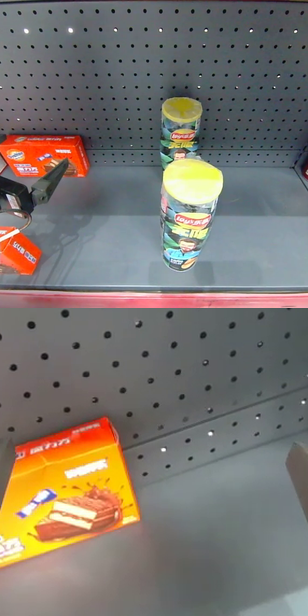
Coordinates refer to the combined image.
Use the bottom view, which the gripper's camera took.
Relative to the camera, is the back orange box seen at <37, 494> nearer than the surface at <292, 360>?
yes
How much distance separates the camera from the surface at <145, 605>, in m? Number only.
0.283
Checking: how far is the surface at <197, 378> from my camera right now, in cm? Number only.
31.5
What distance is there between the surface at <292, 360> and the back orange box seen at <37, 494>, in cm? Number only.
25.5
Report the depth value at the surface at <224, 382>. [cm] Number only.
32.5
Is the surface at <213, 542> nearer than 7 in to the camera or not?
no
